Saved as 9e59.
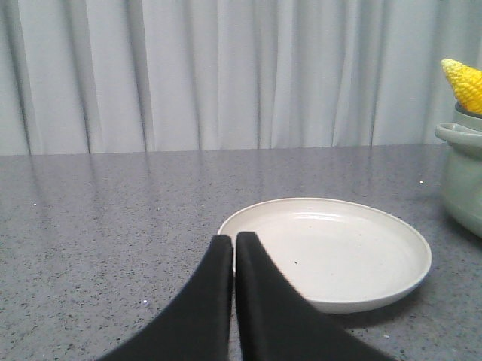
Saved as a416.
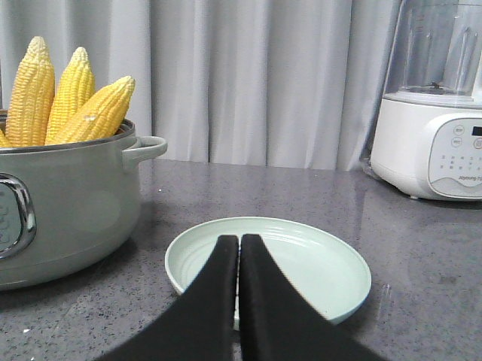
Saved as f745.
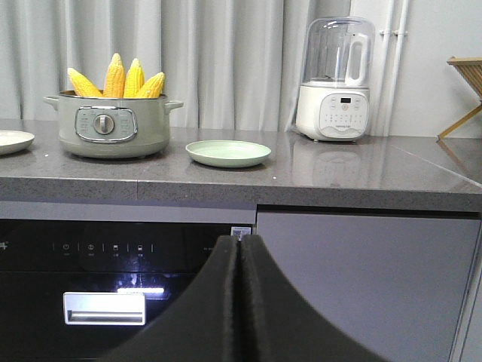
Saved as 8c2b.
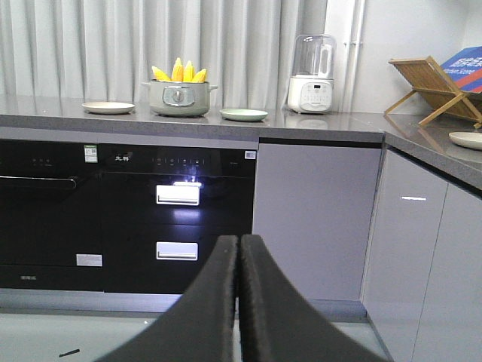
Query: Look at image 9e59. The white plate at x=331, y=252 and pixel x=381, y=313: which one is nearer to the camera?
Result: pixel x=381, y=313
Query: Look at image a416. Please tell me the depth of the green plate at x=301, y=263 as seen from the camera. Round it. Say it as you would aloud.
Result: forty centimetres
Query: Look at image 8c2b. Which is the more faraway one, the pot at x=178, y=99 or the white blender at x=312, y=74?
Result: the white blender
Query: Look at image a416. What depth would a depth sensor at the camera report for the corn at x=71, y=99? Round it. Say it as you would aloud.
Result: forty-five centimetres
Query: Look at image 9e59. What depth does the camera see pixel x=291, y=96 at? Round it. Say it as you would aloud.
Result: seventy-seven centimetres
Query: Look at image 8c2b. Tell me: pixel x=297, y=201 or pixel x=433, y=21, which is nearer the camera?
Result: pixel x=297, y=201
